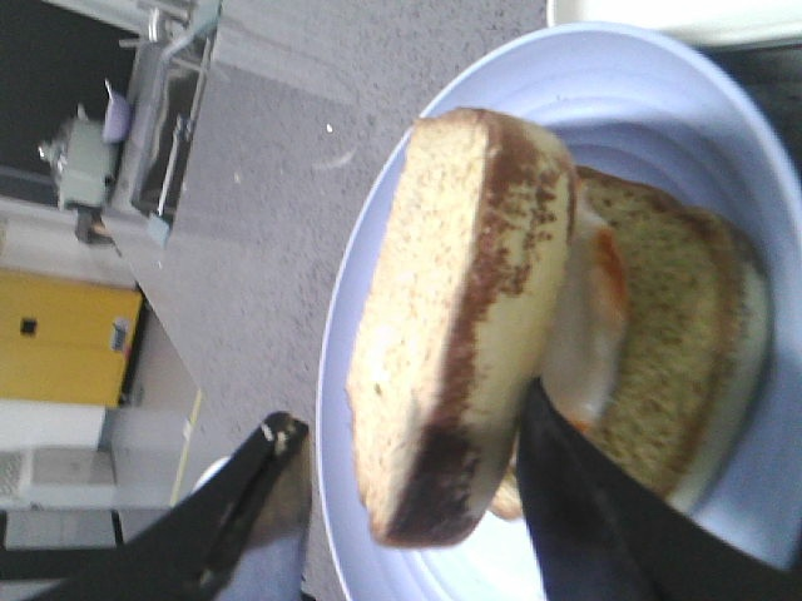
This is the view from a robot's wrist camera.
Estimate the camera's range to the bread @ (x=458, y=313). Answer: About 10.8cm.
State the lateral offset of the bread @ (x=458, y=313) with respect to the gripper tips. Answer: Estimate: 0.8cm to the right.
As seen by the hand camera, should the hand move up or down to line up on the bread @ (x=458, y=313)? Answer: Go up to aim at the bread @ (x=458, y=313).
